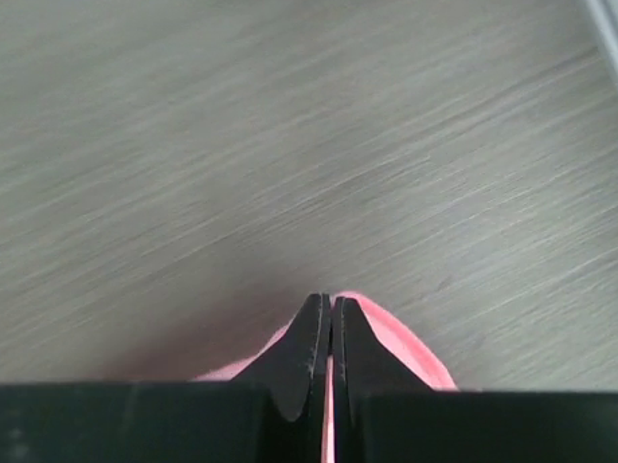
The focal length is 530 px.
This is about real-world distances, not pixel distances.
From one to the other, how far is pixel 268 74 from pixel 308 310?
0.290 meters

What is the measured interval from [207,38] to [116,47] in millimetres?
65

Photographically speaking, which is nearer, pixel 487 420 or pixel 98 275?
pixel 487 420

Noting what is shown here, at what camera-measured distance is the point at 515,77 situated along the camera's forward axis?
387mm

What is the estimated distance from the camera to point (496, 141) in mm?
385

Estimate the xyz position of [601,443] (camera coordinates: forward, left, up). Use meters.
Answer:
(0.031, -0.018, -0.013)

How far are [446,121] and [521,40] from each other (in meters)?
0.085

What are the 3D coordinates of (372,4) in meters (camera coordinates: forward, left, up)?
(0.386, -0.047, 0.166)

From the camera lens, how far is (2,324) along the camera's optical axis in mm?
378

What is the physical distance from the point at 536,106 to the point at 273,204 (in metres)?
0.210

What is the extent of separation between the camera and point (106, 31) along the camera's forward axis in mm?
384

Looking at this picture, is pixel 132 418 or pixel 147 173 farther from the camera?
pixel 147 173

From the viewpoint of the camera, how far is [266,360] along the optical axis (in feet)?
0.311

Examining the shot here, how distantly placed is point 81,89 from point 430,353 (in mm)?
312

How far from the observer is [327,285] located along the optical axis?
0.382 meters

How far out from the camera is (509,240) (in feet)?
1.261

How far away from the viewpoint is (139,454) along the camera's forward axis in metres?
0.032

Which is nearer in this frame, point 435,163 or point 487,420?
point 487,420

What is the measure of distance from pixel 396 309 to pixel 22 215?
0.274m

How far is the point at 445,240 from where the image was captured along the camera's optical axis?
0.384 m

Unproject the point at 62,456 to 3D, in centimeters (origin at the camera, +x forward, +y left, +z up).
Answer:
(3.3, 1.5, -1.4)
